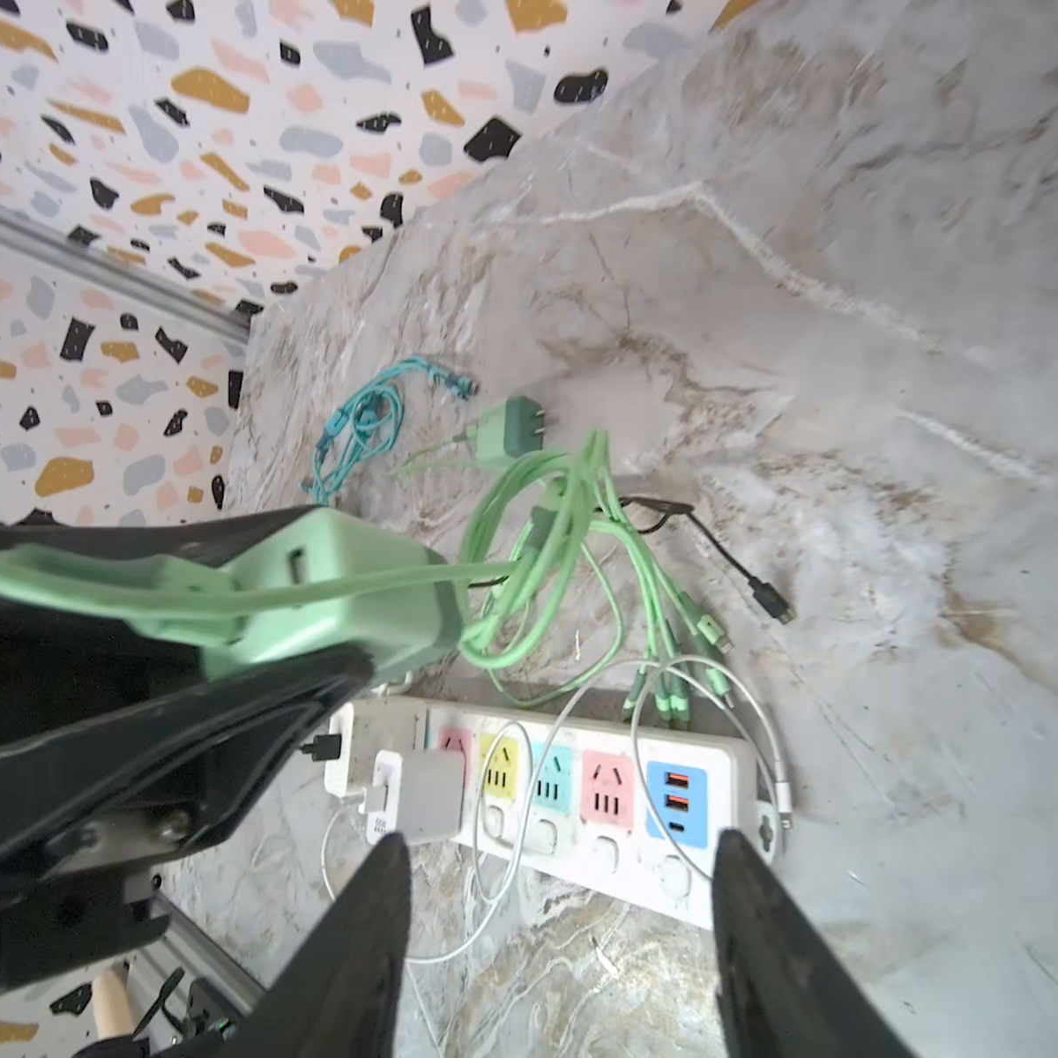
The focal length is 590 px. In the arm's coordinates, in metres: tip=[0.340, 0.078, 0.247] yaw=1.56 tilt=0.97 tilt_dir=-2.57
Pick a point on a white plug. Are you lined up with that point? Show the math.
White plug: at (412, 799)
Going straight down, the gripper lands at: (884, 775)
Gap right in the picture: about -0.247 m
Gap up in the picture: about -0.023 m
Picture right, in the arm's axes = (cos(yaw), sin(yaw)) = (cos(1.56), sin(1.56)) = (0.011, 1.000)
Picture up, in the arm's axes = (-sin(yaw), cos(yaw)) = (-1.000, 0.011)
Move = gap right * picture right + gap up * picture up = -0.247 * (0.011, 1.000) + (-0.023) * (-1.000, 0.011) = (0.020, -0.247) m
New position = tip + move = (0.340, 0.078) + (0.020, -0.247) = (0.360, -0.169) m
Length of the move = sqrt(0.020^2 + (-0.247)^2) = 0.248 m
Lined up (within 0.02 m)? 0.248 >= 0.02, so no
